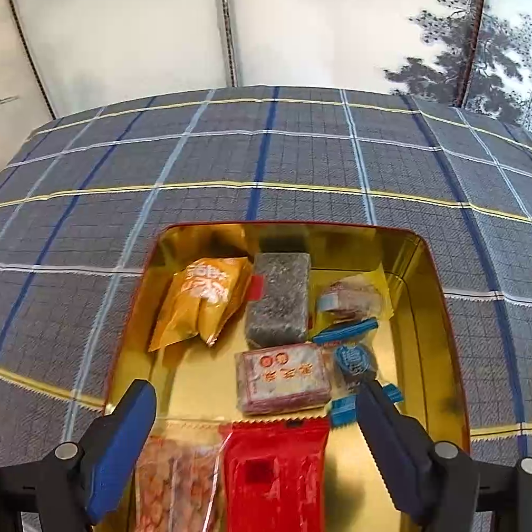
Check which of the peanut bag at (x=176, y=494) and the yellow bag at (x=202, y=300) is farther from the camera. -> yellow bag
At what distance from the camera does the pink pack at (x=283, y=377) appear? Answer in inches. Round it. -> 7
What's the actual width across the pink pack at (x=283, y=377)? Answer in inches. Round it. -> 2
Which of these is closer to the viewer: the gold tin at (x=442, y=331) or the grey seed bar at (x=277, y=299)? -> gold tin
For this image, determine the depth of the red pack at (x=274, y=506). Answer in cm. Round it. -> 14
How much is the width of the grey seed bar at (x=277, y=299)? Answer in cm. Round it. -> 3
